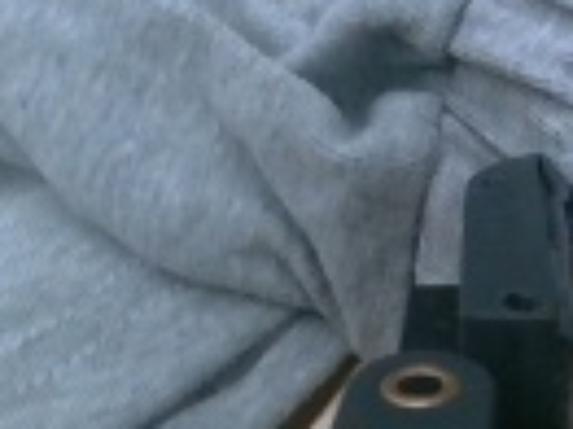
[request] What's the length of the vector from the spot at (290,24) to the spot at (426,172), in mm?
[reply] Approximately 26 mm.
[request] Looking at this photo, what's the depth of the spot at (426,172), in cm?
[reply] About 10.0 cm.
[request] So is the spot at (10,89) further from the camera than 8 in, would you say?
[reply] nope
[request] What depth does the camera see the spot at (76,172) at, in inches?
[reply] Approximately 4.4 in.
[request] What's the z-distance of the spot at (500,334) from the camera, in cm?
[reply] Maybe 7.2 cm.
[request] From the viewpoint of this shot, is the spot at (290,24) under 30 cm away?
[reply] yep
